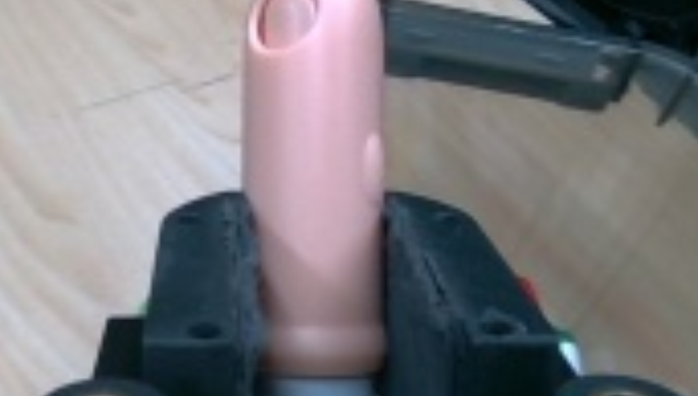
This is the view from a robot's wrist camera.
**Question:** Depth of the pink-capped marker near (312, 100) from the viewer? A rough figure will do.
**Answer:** 10 centimetres

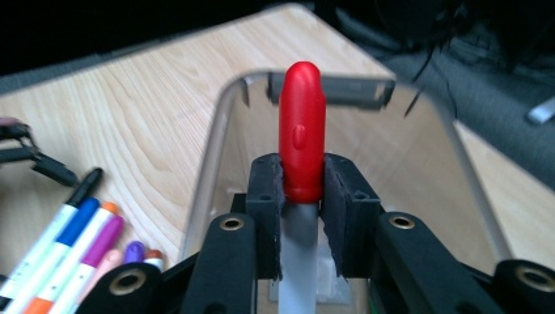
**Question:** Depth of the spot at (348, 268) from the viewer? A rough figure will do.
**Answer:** 8 centimetres

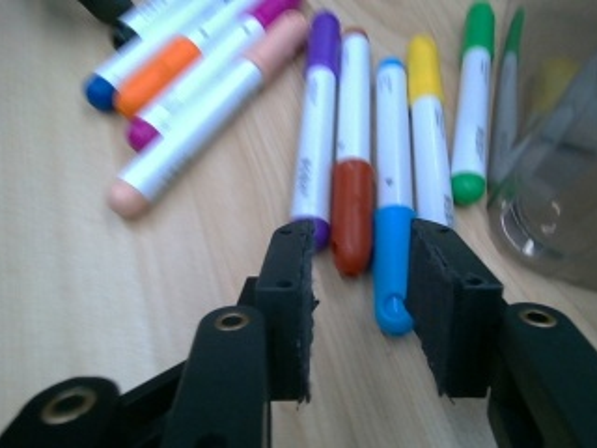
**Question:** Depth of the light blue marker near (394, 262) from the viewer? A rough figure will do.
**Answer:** 14 centimetres

